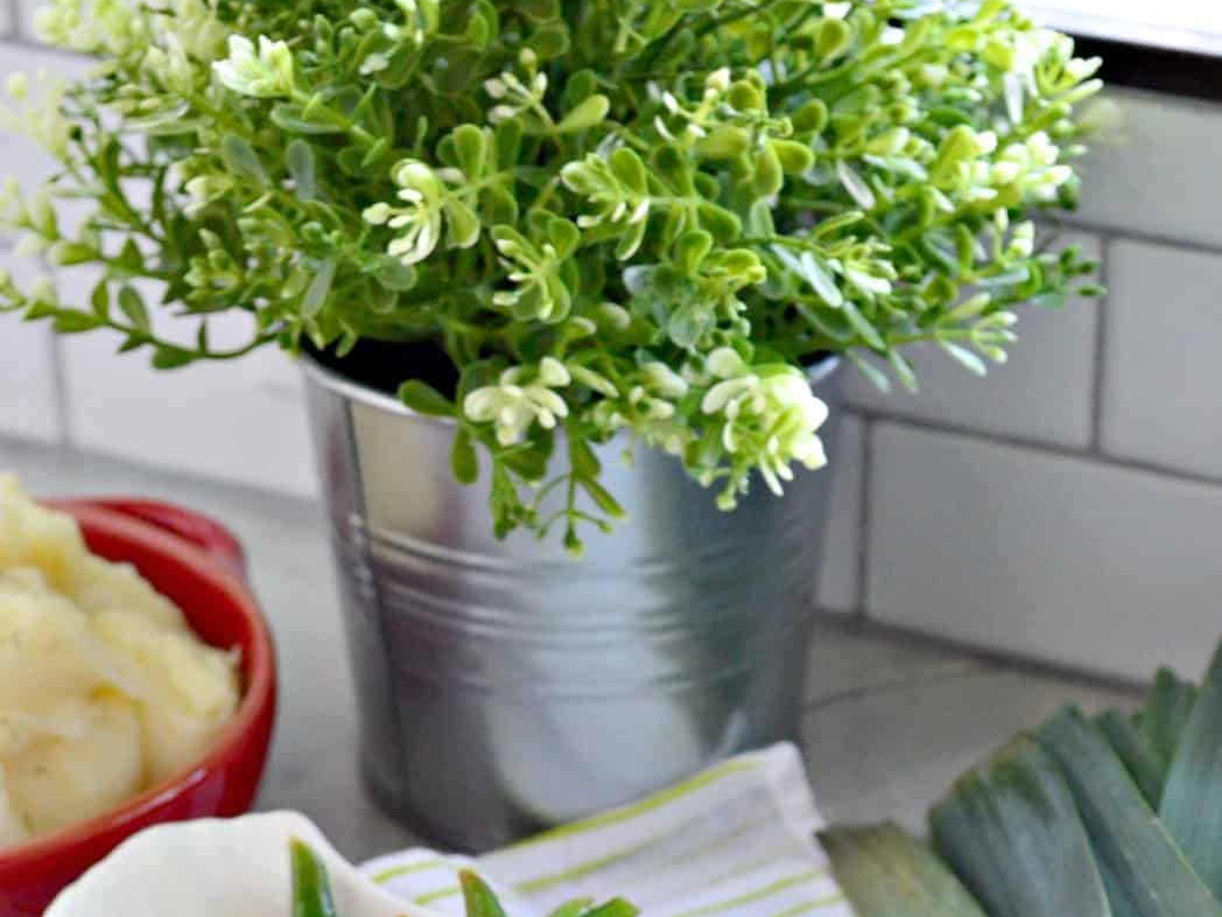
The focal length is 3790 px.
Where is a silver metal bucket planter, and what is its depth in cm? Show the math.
Pixel: (554, 625)
Edges: (343, 601), (803, 659)
Apparent span = √((803 - 343)² + (659 - 601)²) = 464 px
Real span ≈ 12.1 cm
Distance = focal length · real span / apparent span = 3790 · 12.1 / 464 = 98.8 cm
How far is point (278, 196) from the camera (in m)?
0.877
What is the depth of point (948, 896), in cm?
97.7
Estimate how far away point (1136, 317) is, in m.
1.062
